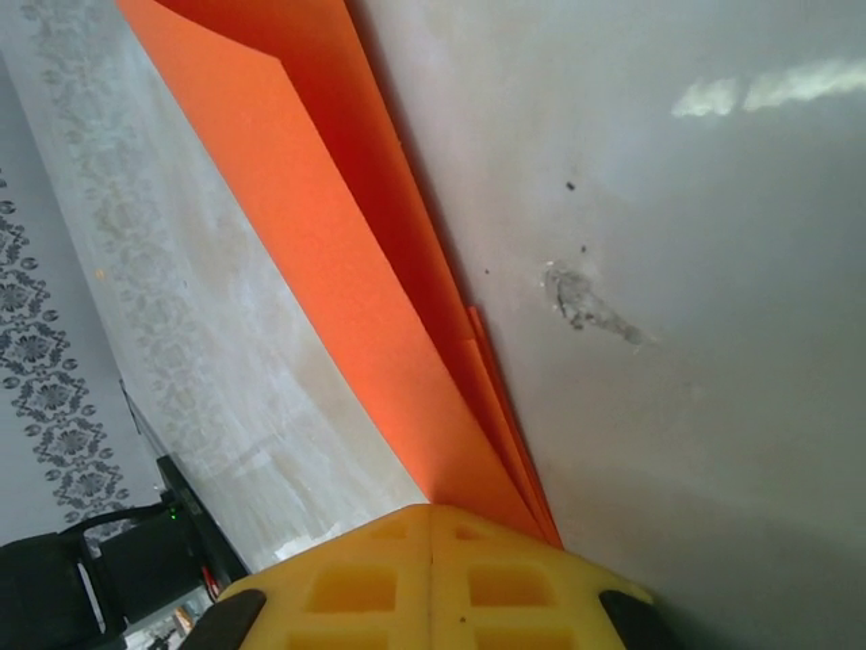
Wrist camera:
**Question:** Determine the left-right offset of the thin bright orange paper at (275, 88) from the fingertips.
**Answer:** left by 2.3 cm

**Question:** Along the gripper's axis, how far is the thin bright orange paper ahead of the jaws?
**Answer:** about 1.4 cm

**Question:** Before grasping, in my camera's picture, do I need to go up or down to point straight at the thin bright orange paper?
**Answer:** up

